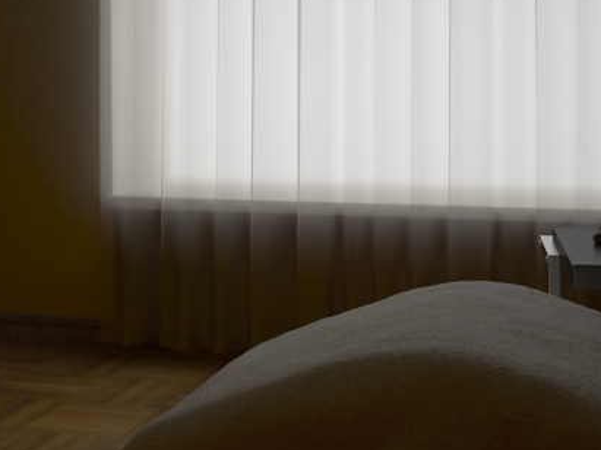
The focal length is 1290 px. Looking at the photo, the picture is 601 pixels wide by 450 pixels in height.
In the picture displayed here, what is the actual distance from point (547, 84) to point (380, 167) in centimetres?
51

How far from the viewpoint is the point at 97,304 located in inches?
158

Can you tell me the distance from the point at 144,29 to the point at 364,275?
96cm

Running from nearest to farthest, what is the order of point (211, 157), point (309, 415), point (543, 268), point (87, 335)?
point (309, 415) < point (543, 268) < point (211, 157) < point (87, 335)

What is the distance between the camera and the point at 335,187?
12.1ft

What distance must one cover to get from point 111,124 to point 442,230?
3.37 ft

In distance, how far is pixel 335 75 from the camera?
365cm

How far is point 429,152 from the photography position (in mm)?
3582

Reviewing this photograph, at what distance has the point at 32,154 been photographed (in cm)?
401

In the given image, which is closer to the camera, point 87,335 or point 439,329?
point 439,329

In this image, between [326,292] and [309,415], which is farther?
[326,292]

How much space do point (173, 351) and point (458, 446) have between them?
7.69 ft

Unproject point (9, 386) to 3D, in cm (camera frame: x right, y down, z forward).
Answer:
(-80, 44, 360)

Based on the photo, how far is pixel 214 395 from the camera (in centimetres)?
193

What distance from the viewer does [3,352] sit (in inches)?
157

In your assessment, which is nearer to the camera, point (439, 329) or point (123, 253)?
point (439, 329)

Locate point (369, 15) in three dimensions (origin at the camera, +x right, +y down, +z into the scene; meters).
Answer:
(0.19, -0.59, 3.59)

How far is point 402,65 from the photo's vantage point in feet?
11.8

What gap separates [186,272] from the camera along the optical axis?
3.79 m

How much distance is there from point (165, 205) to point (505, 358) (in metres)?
2.15

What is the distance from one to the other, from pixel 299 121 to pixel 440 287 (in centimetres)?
146

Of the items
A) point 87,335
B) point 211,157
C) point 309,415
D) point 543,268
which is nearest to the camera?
point 309,415

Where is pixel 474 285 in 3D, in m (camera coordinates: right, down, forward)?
(0.30, 0.10, 2.24)
